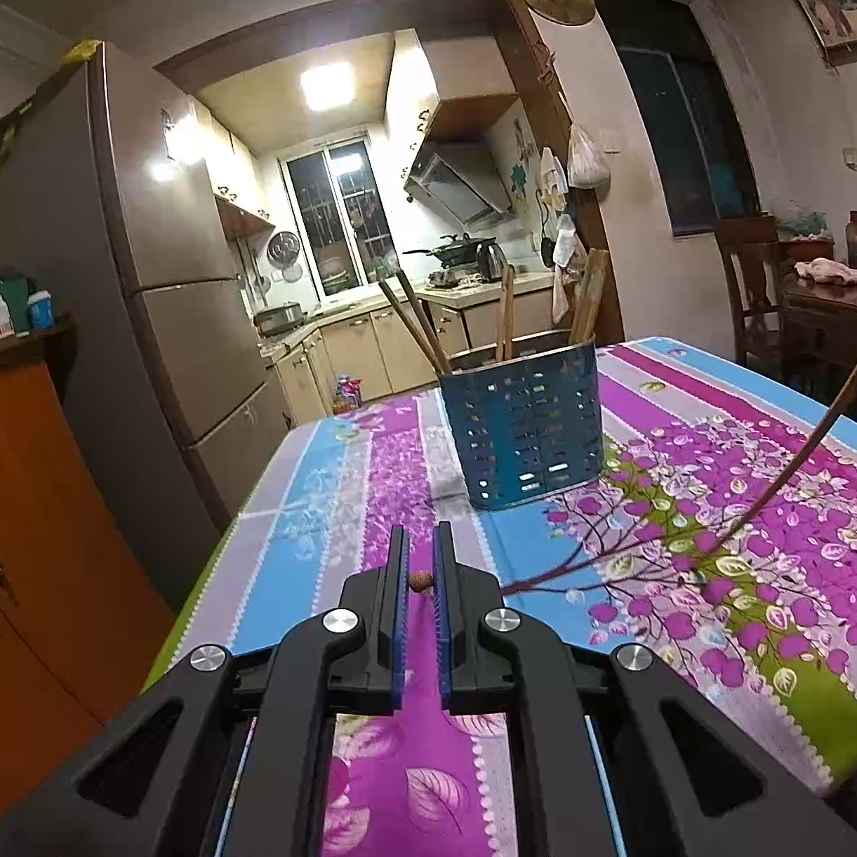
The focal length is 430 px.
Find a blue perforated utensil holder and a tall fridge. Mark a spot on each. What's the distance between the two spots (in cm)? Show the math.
Blue perforated utensil holder: pixel (525, 429), depth ≈ 37.9 cm
Tall fridge: pixel (167, 296), depth ≈ 81.3 cm
Gap across the image ≈ 71.0 cm
Depth gap = 81.3 - 37.9 = 43.4 cm
Distance = √(gap across the image² + depth gap²) = √(71.0² + 43.4²) = 83.2 cm
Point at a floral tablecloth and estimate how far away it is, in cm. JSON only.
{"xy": [771, 577], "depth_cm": 21.6}
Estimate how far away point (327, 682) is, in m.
0.064
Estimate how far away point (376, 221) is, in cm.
340.7
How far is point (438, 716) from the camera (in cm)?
21.8
